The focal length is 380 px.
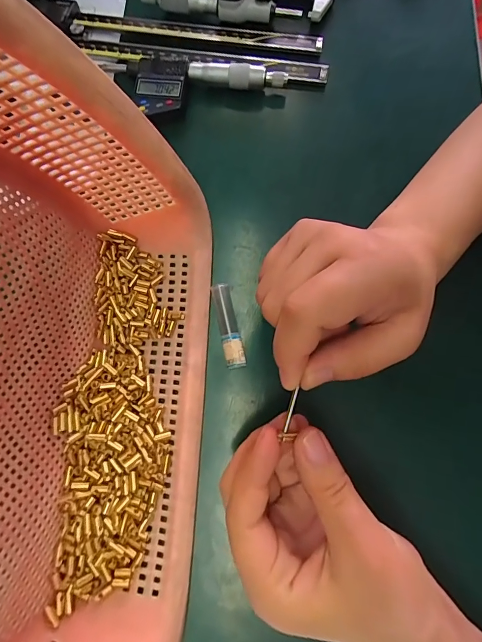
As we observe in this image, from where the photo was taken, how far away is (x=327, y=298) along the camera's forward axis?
0.149 metres

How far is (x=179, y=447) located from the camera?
0.799 feet

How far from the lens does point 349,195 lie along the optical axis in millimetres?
352

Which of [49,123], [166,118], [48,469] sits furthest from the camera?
[166,118]

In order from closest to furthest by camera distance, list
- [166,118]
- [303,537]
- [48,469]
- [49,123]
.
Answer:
[49,123] < [303,537] < [48,469] < [166,118]

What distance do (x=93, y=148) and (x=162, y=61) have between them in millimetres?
144

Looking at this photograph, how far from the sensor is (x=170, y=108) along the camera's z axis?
0.267 m

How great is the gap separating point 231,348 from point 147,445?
0.077m

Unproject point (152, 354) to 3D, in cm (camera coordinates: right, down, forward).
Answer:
(-6.0, 2.0, 25.6)

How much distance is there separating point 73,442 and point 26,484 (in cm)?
3.0

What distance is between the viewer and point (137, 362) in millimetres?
251

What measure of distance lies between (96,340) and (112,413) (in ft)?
0.162

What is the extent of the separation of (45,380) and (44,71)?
0.163m

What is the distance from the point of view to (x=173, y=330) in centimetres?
25.3

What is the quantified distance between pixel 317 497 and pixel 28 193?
206mm

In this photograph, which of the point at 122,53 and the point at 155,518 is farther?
the point at 122,53

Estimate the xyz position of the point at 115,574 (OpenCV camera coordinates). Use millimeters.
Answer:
(-72, 142, 235)

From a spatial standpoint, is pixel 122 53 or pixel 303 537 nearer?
pixel 303 537

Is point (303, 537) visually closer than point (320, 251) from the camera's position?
No

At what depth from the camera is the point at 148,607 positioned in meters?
0.230

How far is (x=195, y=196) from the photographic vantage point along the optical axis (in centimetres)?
23.4

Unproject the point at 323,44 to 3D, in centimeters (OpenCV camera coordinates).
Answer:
(6.7, -22.6, 28.2)

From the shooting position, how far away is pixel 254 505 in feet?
0.556
